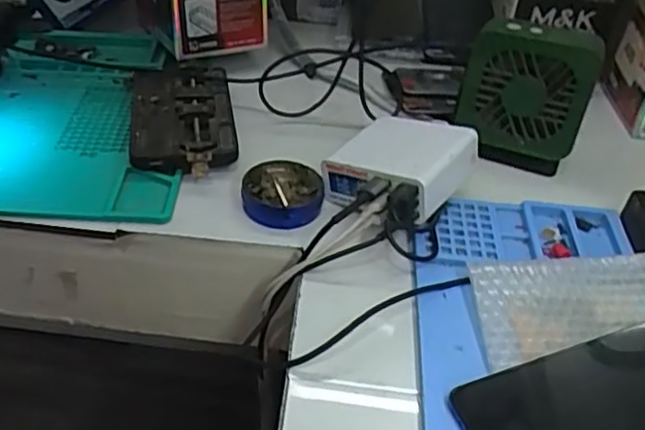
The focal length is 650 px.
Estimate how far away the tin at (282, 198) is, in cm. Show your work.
Endpoints: (241, 194), (324, 194)
Actual size ≈ 6.4 cm
Size in pixels = 324 - 241 = 83 px
Distance from the camera = focal length * actual size / size in pixels = 650 * 6.4 / 83 = 50.1 cm
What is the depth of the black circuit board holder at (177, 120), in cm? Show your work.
Endpoints: (184, 65), (184, 174)
Actual size ≈ 9.3 cm
Size in pixels = 174 - 65 = 109 px
Distance from the camera = focal length * actual size / size in pixels = 650 * 9.3 / 109 = 55.5 cm
